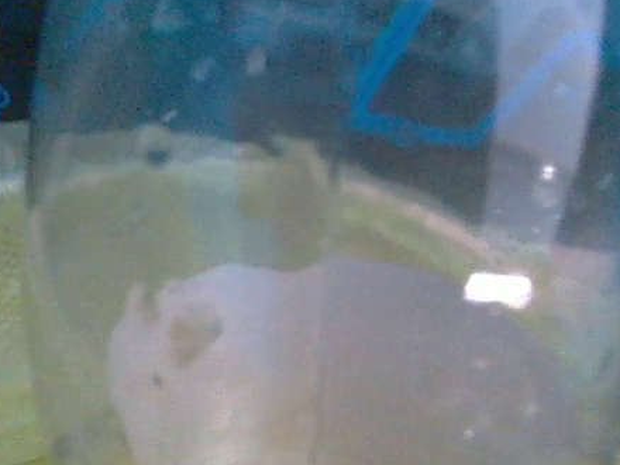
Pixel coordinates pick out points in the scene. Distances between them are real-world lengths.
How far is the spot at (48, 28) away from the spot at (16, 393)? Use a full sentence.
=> Taking depth into account, the spot at (48, 28) and the spot at (16, 393) are 191 mm apart.
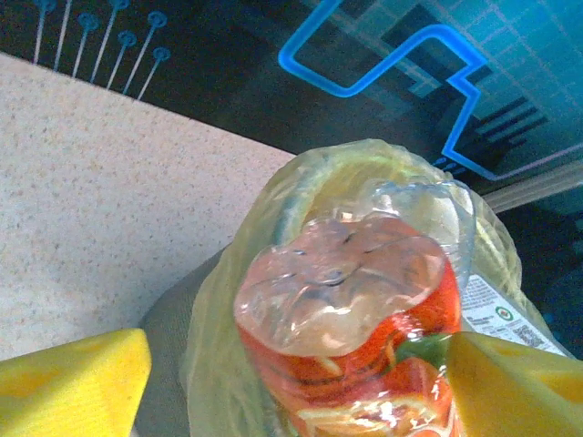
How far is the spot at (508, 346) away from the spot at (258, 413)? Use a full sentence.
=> Taking depth into account, the spot at (508, 346) and the spot at (258, 413) are 87 mm apart.
